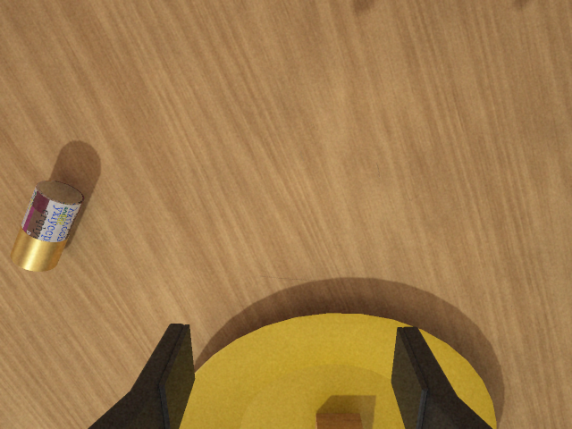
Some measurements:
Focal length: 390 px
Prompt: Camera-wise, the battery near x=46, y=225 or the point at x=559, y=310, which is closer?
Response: Looks like the battery near x=46, y=225.

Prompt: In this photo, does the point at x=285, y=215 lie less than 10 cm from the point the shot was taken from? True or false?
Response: false

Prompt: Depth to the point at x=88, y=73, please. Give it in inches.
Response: Looks like 8.7 in.

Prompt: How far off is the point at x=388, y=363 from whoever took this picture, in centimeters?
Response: Somewhere near 28.0 cm.

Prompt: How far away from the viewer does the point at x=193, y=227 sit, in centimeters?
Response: Estimated at 25.3 cm.

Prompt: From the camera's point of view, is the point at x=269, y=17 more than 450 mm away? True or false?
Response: false

